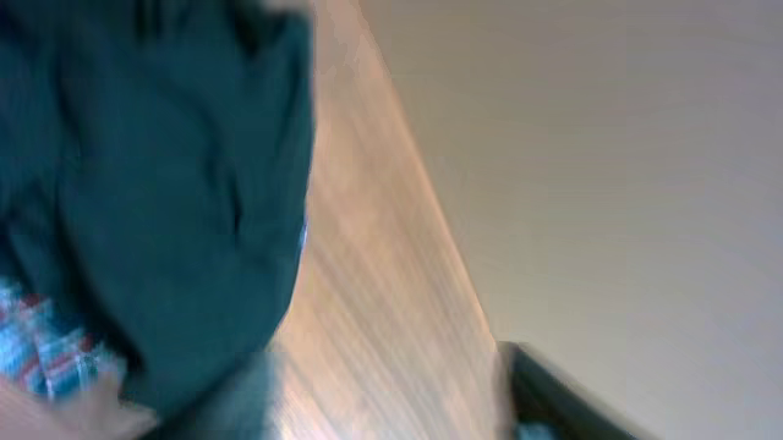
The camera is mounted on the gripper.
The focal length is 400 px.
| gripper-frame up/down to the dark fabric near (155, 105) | Up: 1.8cm |
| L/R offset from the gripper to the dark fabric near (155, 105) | Left: 18.4cm |
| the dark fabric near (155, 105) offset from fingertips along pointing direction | 24.3cm |
